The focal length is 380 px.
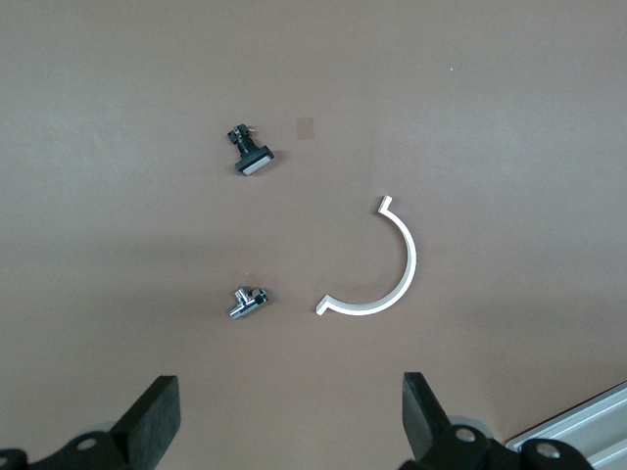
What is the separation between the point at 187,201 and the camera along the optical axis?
543mm

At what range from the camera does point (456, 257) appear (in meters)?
0.547

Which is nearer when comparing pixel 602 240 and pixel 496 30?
pixel 496 30

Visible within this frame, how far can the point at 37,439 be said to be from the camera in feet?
1.960

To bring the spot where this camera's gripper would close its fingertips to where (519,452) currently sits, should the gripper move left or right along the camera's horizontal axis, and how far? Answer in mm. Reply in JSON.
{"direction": "right", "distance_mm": 65}

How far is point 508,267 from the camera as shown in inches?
21.59

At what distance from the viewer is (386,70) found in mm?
515

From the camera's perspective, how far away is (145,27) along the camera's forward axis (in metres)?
0.512

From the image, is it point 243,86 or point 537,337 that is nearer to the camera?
point 243,86

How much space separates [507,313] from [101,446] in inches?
22.49

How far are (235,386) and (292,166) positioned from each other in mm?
343

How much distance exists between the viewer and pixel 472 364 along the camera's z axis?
569mm

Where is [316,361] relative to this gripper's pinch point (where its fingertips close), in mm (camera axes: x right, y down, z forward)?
(11, 123, 409)

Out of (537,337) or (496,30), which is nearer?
(496,30)

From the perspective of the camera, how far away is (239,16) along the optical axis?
0.508m

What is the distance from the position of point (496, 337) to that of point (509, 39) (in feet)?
1.374

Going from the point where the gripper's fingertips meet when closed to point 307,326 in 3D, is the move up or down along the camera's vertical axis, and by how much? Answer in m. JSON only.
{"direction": "down", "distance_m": 0.068}

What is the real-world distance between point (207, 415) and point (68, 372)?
0.737ft

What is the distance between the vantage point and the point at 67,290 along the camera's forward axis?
56.4cm

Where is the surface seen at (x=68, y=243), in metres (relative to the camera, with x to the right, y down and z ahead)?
(-0.366, 0.006, 0.554)

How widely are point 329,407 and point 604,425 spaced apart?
40.0cm

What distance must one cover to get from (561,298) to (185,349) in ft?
1.853

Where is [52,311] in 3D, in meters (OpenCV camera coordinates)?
(-0.399, 0.110, 0.569)

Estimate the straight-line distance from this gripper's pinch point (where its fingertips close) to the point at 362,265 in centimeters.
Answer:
39.6

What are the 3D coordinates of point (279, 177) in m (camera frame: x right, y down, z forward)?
(-0.052, -0.087, 0.537)
